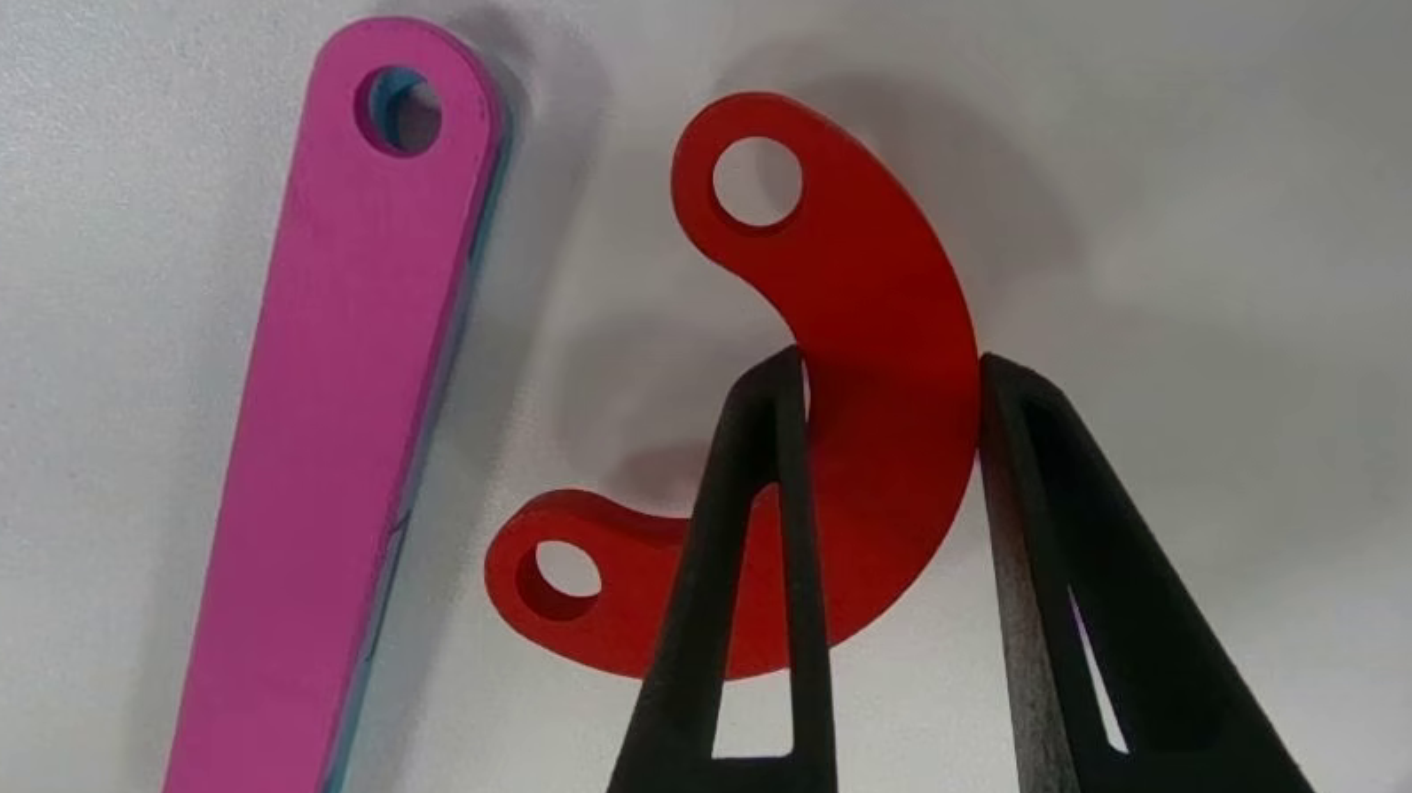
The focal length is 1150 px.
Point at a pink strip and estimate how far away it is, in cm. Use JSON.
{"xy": [378, 208], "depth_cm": 12.5}
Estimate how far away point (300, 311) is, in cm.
13.0
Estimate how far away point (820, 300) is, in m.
0.12
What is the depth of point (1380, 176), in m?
0.13
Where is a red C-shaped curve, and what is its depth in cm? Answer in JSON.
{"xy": [845, 266], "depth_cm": 12.1}
